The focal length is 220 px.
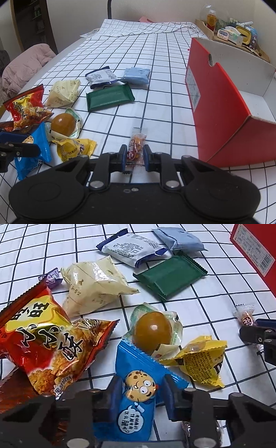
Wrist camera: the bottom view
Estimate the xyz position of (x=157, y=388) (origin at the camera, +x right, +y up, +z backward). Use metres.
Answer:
(0.014, -0.039, -0.155)

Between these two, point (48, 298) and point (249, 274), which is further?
point (249, 274)

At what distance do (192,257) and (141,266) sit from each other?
86mm

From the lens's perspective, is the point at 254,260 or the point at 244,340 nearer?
the point at 244,340

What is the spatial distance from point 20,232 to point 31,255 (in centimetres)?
9.2

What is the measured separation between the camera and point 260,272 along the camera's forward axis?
0.301 meters

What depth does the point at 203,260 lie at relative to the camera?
0.308 metres

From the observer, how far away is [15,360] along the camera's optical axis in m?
0.156

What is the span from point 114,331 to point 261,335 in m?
0.154

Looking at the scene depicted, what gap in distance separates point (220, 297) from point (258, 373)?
113 mm

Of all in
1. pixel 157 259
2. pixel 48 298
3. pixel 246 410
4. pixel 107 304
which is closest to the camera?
pixel 246 410

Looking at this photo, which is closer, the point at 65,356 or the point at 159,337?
the point at 65,356

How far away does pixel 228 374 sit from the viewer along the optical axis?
0.700 ft

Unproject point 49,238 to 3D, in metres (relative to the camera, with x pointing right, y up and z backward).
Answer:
(-0.149, 0.162, -0.312)

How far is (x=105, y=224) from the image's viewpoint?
1.118ft

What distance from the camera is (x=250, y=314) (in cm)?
24.8

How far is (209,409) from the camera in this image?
3.29 inches

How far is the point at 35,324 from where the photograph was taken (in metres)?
0.154

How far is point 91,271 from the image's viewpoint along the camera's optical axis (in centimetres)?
21.5

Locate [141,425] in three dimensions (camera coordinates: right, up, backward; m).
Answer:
(0.002, -0.062, -0.141)

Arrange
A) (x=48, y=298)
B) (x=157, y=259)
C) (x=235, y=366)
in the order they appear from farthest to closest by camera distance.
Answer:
(x=157, y=259)
(x=235, y=366)
(x=48, y=298)

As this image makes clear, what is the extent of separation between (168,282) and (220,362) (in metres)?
0.122

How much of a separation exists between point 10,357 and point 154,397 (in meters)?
0.120
